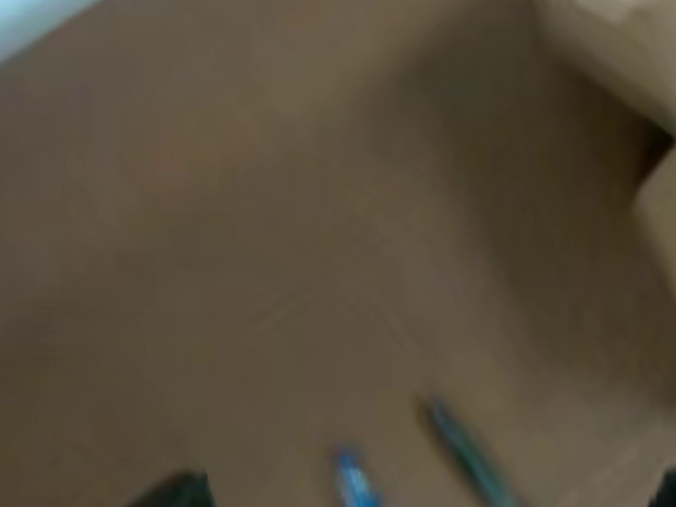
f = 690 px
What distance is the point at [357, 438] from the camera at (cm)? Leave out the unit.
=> 35.1
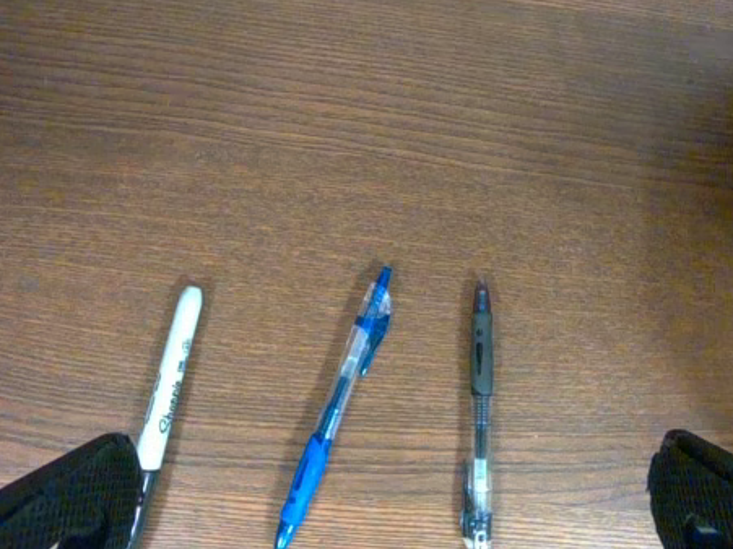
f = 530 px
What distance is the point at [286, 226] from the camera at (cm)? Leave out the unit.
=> 27.6
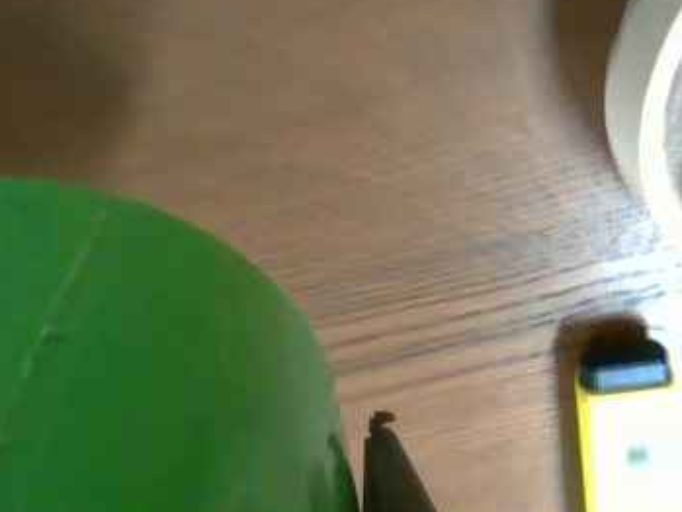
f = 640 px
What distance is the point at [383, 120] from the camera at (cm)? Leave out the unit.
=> 16.1
